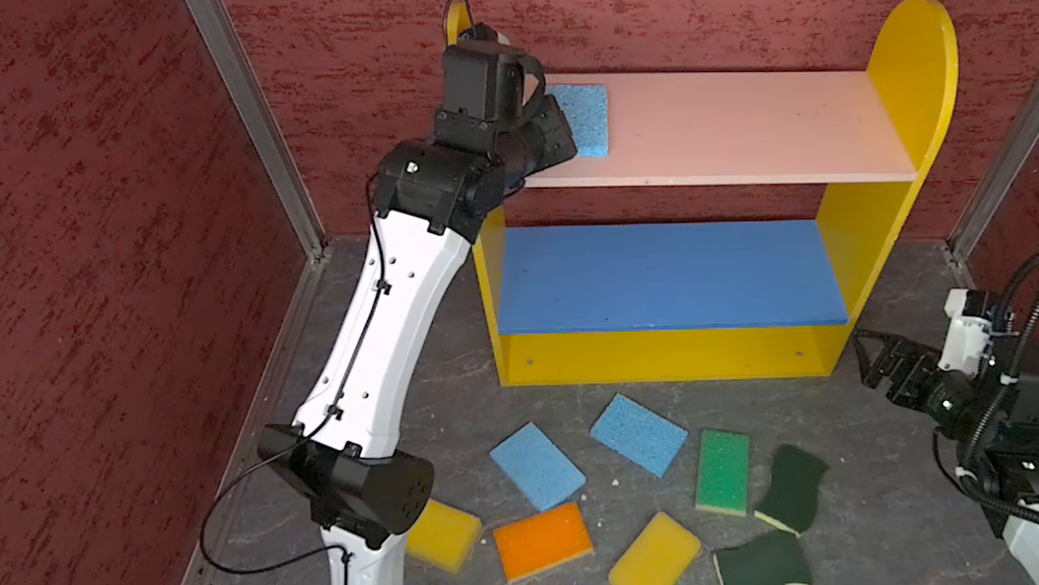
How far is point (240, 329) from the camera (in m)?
1.05
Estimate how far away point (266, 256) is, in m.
1.12
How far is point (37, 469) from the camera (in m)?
0.68
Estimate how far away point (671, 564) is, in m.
0.86
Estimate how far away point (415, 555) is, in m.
0.87
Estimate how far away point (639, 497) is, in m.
0.94
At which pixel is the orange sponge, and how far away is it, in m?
(543, 541), 0.877 m
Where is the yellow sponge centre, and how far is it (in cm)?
(658, 562), 86.4 cm
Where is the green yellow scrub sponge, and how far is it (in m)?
(724, 470), 0.939 m
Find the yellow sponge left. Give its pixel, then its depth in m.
(444, 536), 0.877 m
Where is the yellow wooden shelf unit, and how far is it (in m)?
(686, 218), 1.236 m
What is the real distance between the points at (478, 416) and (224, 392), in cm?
37.9
